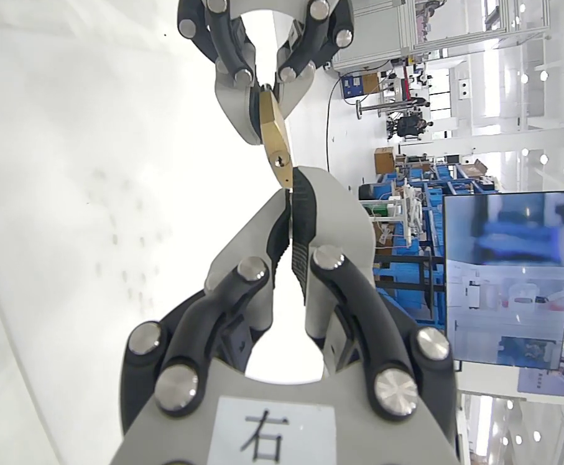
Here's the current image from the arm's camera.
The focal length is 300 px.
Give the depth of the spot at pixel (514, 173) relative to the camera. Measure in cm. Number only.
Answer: 611.7
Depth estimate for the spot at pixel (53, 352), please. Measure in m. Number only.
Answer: 0.192
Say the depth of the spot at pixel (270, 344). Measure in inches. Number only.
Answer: 18.1
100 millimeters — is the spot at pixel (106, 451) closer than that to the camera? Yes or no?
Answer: No
